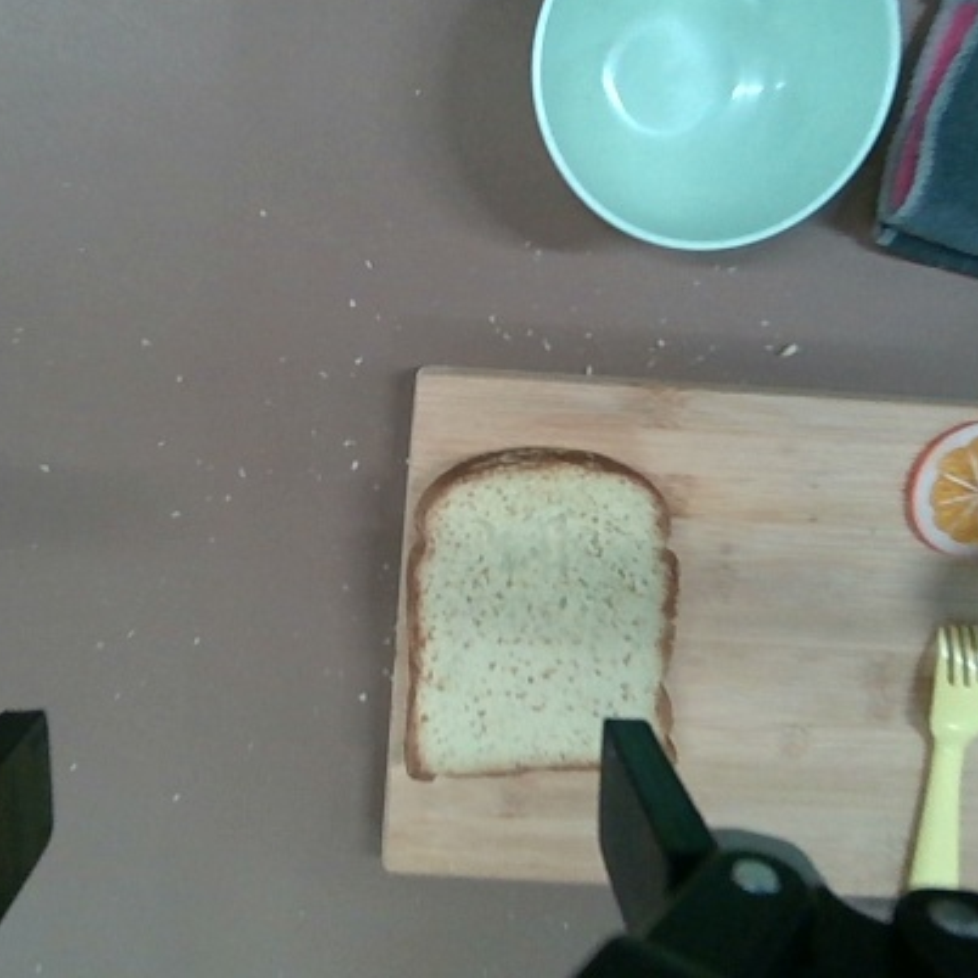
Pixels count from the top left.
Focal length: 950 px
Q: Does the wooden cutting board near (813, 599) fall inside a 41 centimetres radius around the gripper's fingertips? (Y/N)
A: Y
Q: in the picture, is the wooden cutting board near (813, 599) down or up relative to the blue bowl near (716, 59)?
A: down
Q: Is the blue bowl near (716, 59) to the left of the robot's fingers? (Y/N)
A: N
